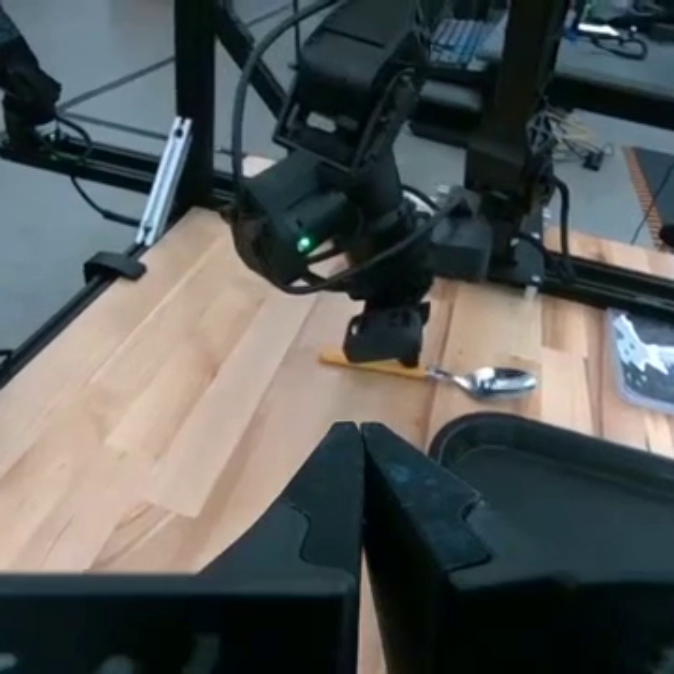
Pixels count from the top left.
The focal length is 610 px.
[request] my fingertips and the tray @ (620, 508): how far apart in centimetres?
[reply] The tray @ (620, 508) is 44.8 cm away.
